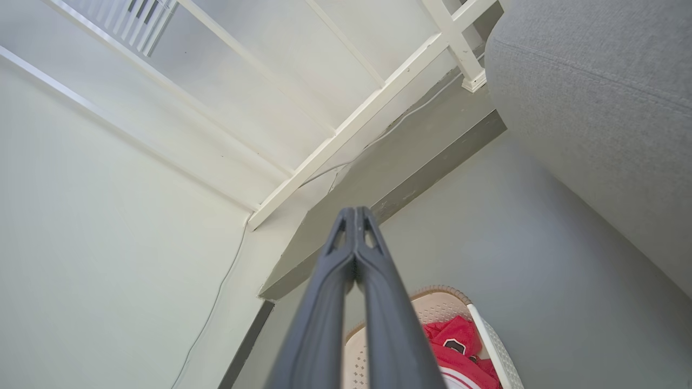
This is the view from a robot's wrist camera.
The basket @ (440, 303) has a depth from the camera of 0.42 m.
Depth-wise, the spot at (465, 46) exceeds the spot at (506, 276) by 0.18 m.
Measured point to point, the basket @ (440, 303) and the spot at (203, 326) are 0.78 m apart.
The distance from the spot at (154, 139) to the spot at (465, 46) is 0.88 m.
